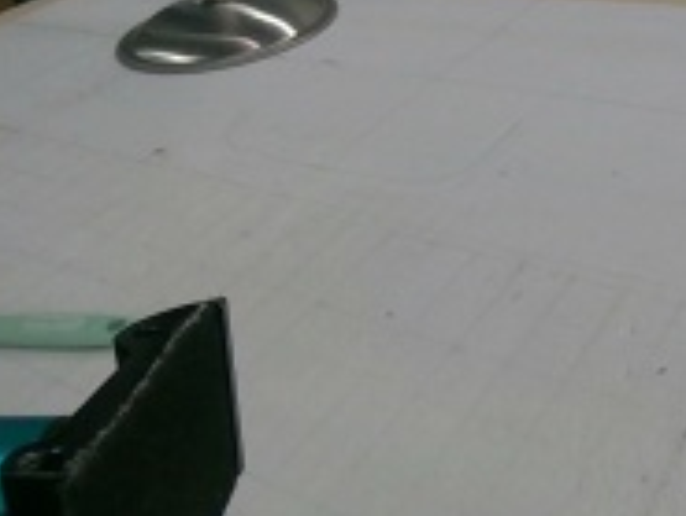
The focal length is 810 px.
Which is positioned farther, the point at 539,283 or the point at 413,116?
the point at 413,116

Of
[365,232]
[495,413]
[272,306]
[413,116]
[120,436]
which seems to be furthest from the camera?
[413,116]

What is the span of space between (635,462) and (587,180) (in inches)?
5.92

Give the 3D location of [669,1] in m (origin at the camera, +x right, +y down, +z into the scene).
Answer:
(0.197, -0.154, 0.474)

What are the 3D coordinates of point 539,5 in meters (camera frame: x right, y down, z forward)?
(0.124, -0.157, 0.503)

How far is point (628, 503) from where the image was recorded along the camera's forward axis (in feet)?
0.649

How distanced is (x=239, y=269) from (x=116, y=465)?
0.252 meters

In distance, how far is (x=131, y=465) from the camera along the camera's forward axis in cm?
7.5

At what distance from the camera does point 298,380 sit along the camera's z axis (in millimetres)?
263

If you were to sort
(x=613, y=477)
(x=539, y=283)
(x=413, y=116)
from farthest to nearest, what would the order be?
(x=413, y=116), (x=539, y=283), (x=613, y=477)

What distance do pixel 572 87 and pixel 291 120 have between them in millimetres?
145

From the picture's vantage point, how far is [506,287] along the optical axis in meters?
0.280

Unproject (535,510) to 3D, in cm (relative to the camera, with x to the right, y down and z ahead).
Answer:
(5.0, 6.6, 20.2)

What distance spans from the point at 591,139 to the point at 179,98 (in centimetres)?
24.0

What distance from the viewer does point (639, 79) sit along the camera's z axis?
395 mm

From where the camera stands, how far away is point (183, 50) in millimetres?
528

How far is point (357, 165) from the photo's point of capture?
1.228 ft

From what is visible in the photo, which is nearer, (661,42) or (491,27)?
(661,42)

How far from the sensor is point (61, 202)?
1.309ft

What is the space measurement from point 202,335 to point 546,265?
8.40 inches

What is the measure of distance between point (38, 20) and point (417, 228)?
0.456 metres

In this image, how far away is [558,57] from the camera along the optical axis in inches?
17.12

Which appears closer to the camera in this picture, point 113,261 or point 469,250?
point 469,250
